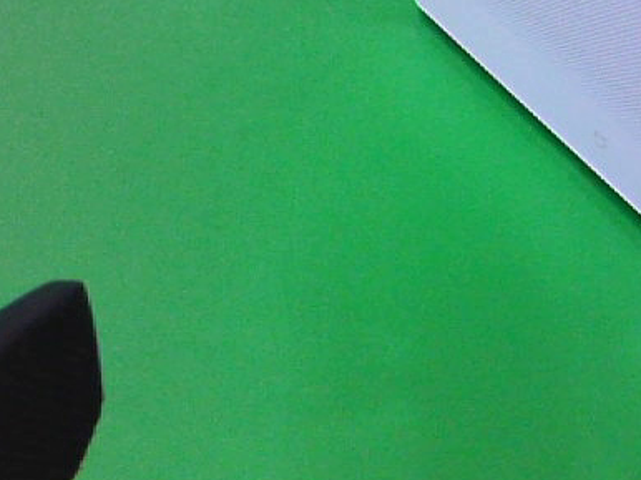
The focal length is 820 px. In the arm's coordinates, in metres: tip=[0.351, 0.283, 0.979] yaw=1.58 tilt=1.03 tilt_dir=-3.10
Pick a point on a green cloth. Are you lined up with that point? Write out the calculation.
Green cloth: at (392, 334)
Where the gripper would land, going straight down: below the image
Offset right in the image ≈ -0.026 m
Offset up in the image ≈ 0.112 m
Image right, in the arm's axes = (cos(yaw), sin(yaw)) = (cos(1.58), sin(1.58)) = (-0.009, 1.000)
Image up, in the arm's axes = (-sin(yaw), cos(yaw)) = (-1.000, -0.009)
Move = offset right · image right + offset up · image up = -0.026 · (-0.009, 1.000) + 0.112 · (-1.000, -0.009) = (-0.112, -0.027) m
Target = tip + move = (0.351, 0.283) + (-0.112, -0.027) = (0.239, 0.256) m
Distance to move = √((-0.112)² + (-0.027)²) = 0.115 m
Lined up (within 0.02 m)? 0.115 ≥ 0.02, so no
